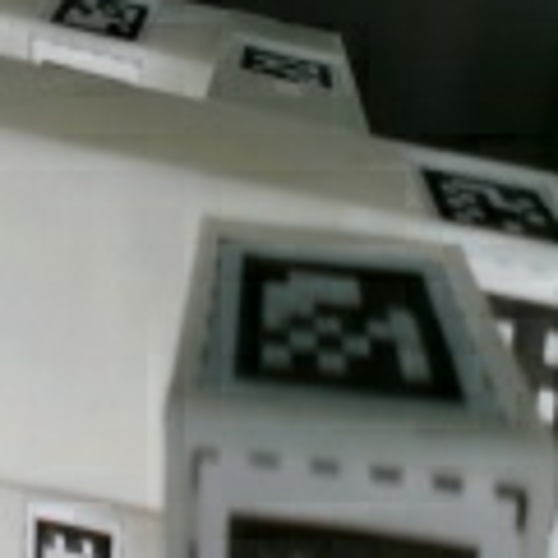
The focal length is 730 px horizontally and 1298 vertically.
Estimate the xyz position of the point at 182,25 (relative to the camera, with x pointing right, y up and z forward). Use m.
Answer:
(-0.024, 0.036, 0.182)

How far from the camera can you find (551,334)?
0.345 ft

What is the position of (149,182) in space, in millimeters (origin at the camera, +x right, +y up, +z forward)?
(-18, 8, 101)

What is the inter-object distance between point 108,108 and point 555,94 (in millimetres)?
134

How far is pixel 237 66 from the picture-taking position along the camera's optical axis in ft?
0.510

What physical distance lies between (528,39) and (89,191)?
13.6 centimetres

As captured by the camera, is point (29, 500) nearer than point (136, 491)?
No

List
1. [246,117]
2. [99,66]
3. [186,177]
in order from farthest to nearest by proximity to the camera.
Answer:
[99,66] > [246,117] > [186,177]

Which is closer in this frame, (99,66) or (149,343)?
(149,343)

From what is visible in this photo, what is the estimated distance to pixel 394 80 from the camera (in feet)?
0.653

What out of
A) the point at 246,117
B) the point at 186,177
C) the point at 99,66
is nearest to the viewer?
the point at 186,177

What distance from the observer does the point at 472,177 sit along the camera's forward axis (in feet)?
0.399

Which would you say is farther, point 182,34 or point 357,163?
point 182,34

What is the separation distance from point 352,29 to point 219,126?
8.9cm

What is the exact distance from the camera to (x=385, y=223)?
103 mm

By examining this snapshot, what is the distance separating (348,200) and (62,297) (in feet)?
0.138

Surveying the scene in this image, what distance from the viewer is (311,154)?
0.380ft

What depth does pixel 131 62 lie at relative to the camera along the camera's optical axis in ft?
0.551

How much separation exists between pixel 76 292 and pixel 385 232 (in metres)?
0.045

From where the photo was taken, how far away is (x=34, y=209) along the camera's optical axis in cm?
10.3

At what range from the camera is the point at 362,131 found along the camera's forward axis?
140 millimetres

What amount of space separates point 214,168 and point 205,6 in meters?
0.096

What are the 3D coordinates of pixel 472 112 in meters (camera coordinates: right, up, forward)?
(0.053, 0.026, 0.201)
